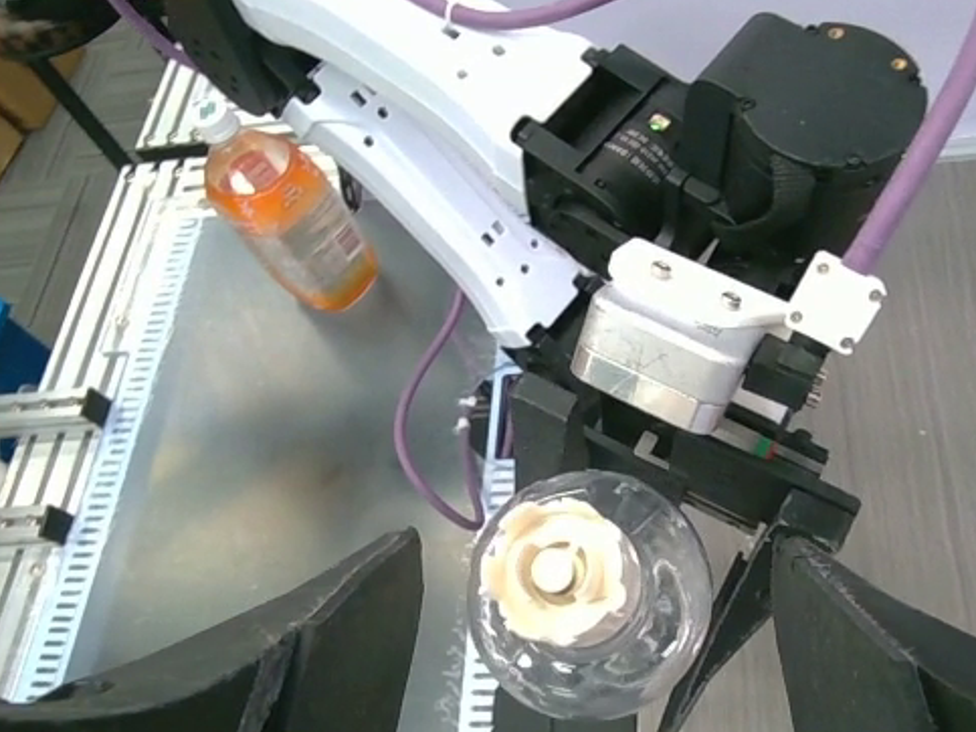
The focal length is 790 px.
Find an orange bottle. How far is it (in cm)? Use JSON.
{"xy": [269, 191], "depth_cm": 61.5}
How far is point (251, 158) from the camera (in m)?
0.609
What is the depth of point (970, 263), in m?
0.659
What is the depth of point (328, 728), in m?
0.100
